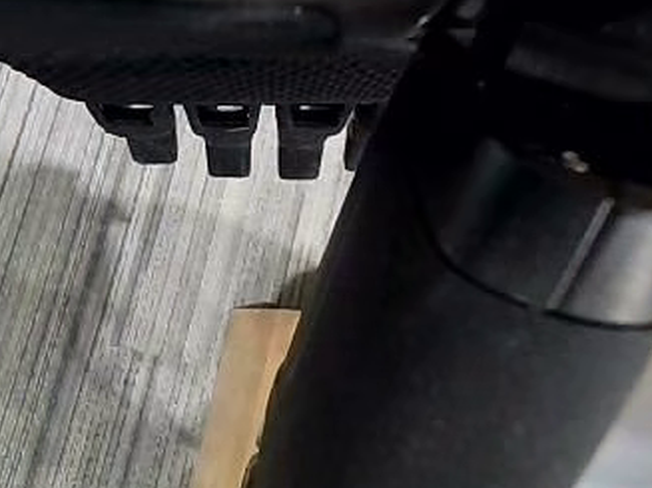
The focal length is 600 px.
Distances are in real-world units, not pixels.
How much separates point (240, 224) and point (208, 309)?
9.2cm

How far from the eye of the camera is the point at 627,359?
0.225 feet

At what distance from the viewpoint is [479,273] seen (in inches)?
2.48

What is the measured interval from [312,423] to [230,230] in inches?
20.80

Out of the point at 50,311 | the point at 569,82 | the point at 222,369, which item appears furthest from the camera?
the point at 222,369

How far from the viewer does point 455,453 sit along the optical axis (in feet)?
0.238

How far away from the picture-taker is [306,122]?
12.9 centimetres

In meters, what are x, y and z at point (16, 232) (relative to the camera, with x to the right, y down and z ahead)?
(-0.253, -0.010, 0.476)

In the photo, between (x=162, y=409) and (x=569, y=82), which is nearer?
(x=569, y=82)

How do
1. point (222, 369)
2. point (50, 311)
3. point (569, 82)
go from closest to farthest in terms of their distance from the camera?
point (569, 82)
point (50, 311)
point (222, 369)

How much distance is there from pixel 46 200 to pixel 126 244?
0.077 meters

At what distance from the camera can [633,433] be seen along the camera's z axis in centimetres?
28.6

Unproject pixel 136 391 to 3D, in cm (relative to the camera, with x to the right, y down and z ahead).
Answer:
(-16.9, 13.1, 52.9)

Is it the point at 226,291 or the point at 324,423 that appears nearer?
the point at 324,423

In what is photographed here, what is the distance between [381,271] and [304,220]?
0.589 m

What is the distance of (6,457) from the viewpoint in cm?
46.6

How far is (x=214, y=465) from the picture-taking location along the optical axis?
554 millimetres

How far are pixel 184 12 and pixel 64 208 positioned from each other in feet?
1.595

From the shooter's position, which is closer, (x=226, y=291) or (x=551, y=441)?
(x=551, y=441)

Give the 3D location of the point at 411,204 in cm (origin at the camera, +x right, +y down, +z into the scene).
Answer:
(0.9, -0.4, 6.5)

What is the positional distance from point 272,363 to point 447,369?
48.7cm

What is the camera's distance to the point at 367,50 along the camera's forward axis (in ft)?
0.214

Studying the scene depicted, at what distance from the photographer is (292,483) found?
80 mm
